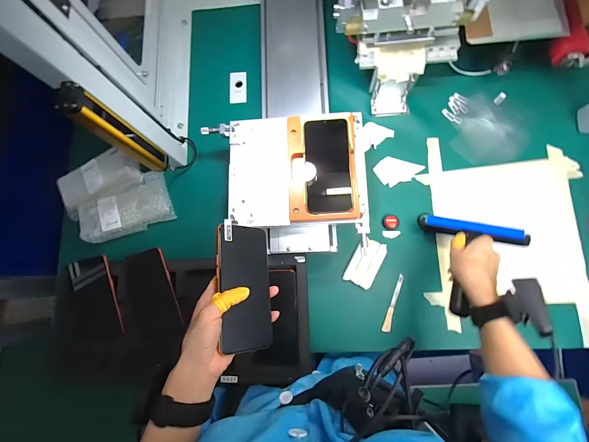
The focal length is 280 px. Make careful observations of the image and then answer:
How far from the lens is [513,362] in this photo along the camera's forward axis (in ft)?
1.107

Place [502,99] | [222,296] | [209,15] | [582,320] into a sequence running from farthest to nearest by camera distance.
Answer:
[209,15] > [502,99] > [582,320] > [222,296]

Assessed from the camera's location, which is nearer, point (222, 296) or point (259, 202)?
point (222, 296)

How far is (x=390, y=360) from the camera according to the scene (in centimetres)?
30.4

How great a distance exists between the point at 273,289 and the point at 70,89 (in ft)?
1.088

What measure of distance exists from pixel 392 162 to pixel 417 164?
0.052 metres

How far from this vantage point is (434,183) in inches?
22.72

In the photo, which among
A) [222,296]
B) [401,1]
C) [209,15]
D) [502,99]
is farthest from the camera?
[209,15]

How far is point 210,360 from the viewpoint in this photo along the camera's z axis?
320 mm

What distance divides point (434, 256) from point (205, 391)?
463 mm

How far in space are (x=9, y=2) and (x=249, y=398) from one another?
55.2 centimetres

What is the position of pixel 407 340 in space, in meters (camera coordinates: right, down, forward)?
(0.129, 0.136, 0.322)

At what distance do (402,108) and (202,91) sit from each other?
447mm

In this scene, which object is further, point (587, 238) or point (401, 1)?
point (587, 238)

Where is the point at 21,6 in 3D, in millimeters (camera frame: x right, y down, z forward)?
(-273, -215, 282)

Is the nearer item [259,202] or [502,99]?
[259,202]

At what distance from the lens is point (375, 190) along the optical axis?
58.2cm

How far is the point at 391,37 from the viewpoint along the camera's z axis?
46.3 cm

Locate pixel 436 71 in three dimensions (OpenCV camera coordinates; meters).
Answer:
(0.302, -0.317, 0.598)

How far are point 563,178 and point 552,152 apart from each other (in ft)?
0.178

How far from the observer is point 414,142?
1.948 ft

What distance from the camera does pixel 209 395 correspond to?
32.2 centimetres

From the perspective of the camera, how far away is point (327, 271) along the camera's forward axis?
564mm
